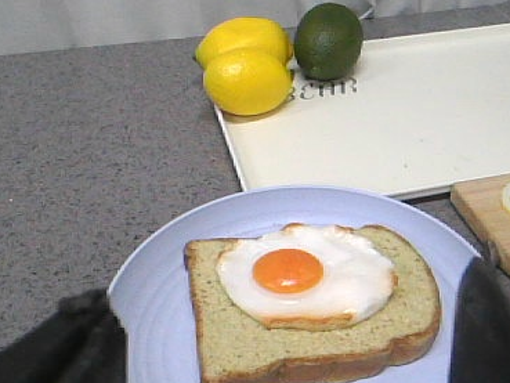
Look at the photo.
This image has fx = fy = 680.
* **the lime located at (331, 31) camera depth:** 62.6 cm
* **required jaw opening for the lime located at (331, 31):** 6.3 cm
